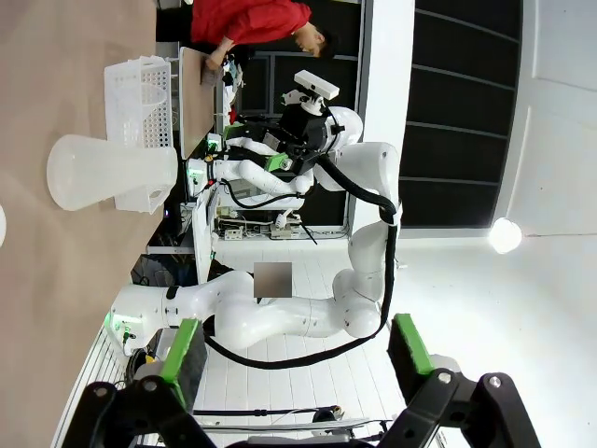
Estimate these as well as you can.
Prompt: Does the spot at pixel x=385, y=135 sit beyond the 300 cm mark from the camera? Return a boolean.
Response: True

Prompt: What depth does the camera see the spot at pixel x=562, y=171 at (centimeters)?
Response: Roughly 356.9 cm from the viewpoint.

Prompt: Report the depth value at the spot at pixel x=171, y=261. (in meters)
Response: The camera is 2.425 m from the spot at pixel x=171, y=261.

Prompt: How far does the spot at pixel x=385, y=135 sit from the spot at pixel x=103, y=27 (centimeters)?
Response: Just about 464.7 cm.

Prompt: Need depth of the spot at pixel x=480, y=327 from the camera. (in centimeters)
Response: The camera is 344.1 cm from the spot at pixel x=480, y=327.

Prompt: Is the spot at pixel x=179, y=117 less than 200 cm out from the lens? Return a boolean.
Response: True

